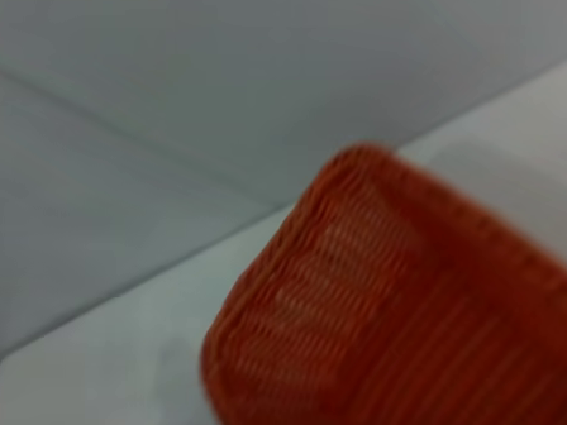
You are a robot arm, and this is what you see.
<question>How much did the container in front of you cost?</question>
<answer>I can't tell its price from a photo.</answer>
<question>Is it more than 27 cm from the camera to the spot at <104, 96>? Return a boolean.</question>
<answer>true</answer>
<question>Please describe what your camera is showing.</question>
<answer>A blurry view shows part of a red-orange ribbed basket on a white surface, with pale grey panels behind it.</answer>
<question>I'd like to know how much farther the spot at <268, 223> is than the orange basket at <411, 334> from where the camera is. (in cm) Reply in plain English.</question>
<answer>From the viewpoint, the spot at <268, 223> is farther than the orange basket at <411, 334> by approximately 14.0 cm.</answer>
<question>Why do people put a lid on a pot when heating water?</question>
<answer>The lid traps heat, so the water boils sooner.</answer>
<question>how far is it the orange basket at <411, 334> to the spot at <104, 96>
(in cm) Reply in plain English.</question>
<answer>The real-world distance between the orange basket at <411, 334> and the spot at <104, 96> is approximately 27.3 cm.</answer>
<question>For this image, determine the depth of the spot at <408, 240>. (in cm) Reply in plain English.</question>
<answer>The spot at <408, 240> lies at roughly 54.6 cm from the camera.</answer>
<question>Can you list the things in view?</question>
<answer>A red-orange basket, a white surface, pale grey panels</answer>
